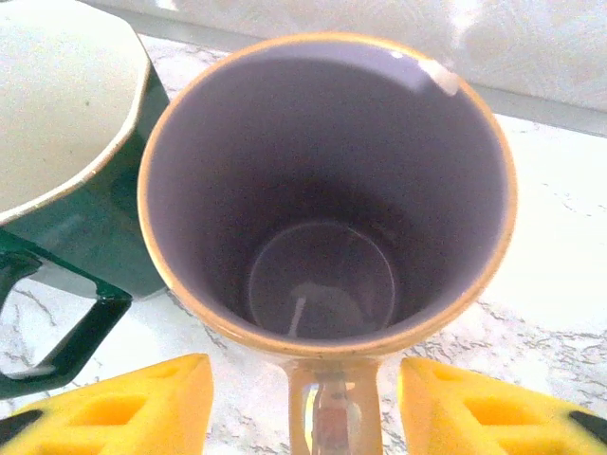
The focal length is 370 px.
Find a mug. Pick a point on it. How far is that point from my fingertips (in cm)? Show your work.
Where the fingertips would meet: at (305, 374), depth: about 9.3 cm
Mug: at (327, 189), depth: about 14.8 cm
Forward = object depth - fingertip depth = 14.8 - 9.3 = 5.5 cm
Right of the fingertips: about 0.9 cm
Down from the fingertips: about -5.2 cm
Distance = sqrt(forward^2 + right^2 + down^2) = sqrt(5.5^2 + 0.9^2 + (-5.2)^2) = 7.6 cm
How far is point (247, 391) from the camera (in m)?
0.17
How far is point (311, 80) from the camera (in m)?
0.10
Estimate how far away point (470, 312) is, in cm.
18.4
